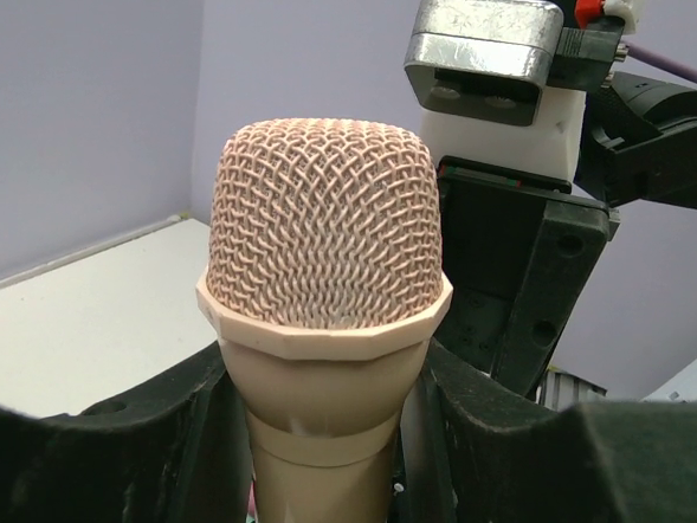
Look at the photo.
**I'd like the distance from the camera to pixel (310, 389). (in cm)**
8.0 centimeters.

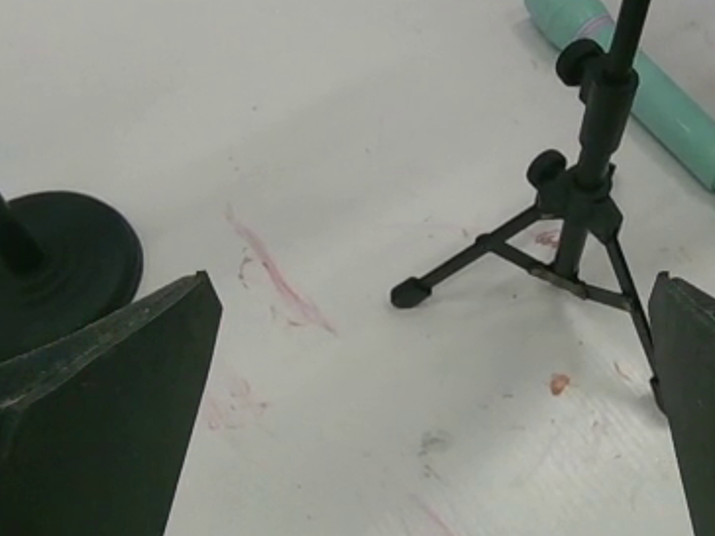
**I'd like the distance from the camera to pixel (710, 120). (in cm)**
45.4 centimeters.

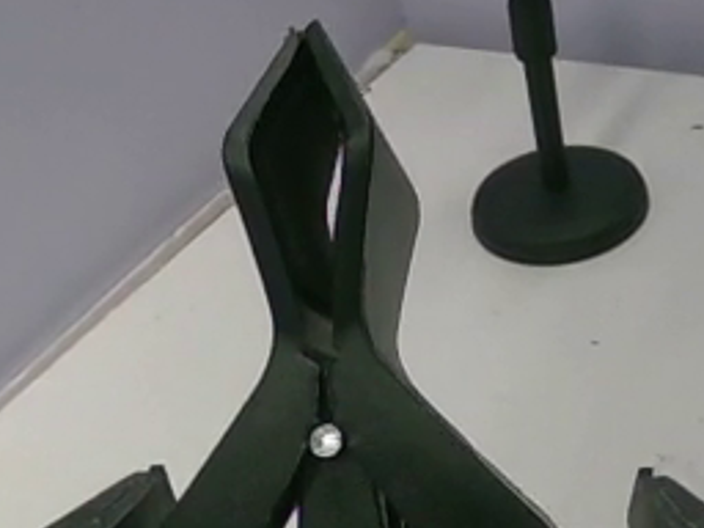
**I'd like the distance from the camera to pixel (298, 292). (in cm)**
12.9 centimeters.

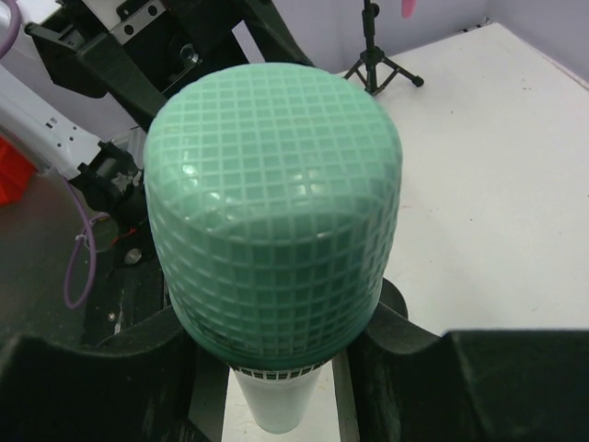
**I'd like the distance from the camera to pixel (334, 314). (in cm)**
6.8 centimeters.

